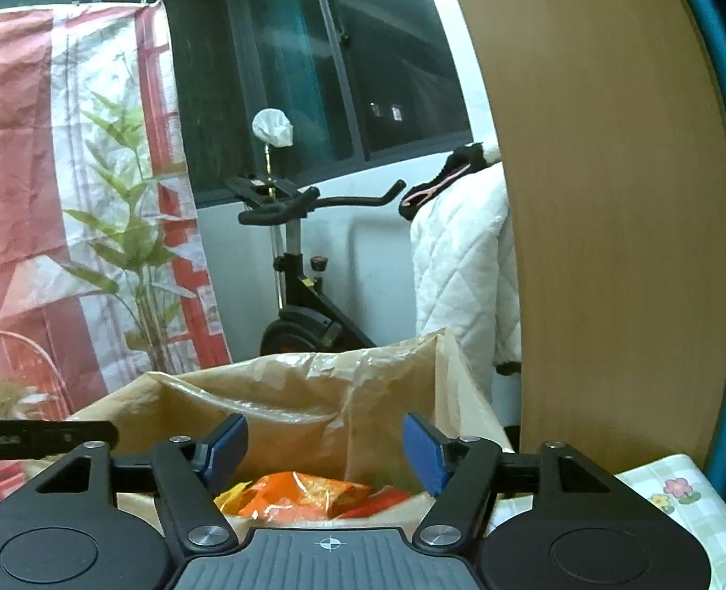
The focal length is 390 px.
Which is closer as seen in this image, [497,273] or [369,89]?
[497,273]

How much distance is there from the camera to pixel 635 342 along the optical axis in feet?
1.43

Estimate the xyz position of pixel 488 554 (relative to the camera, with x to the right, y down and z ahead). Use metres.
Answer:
(0.020, 0.040, 0.049)

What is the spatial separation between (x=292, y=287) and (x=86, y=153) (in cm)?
84.9

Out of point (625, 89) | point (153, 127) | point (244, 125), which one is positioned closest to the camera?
point (625, 89)

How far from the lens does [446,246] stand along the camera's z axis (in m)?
0.73

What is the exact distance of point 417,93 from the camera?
54.69 inches

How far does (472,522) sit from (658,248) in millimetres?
502

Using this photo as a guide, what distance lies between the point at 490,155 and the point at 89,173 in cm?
100.9

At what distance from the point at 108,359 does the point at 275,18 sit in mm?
1785

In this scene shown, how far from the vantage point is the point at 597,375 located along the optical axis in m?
0.48

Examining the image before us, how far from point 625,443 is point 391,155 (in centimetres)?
128.5

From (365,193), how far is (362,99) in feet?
1.50

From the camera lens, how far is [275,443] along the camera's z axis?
35.1 cm

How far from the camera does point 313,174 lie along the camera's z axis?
171.1cm

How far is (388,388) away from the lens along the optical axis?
1.093 feet

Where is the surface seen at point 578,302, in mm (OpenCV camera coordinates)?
(297, 4, 484)

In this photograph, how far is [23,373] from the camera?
678 millimetres

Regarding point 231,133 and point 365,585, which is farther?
point 231,133

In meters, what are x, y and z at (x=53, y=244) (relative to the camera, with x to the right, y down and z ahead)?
(-0.776, -0.148, 0.766)

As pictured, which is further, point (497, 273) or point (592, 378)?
point (497, 273)

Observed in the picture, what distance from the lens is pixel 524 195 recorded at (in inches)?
20.24

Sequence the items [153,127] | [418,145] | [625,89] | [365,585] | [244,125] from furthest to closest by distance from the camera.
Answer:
[244,125]
[418,145]
[153,127]
[625,89]
[365,585]
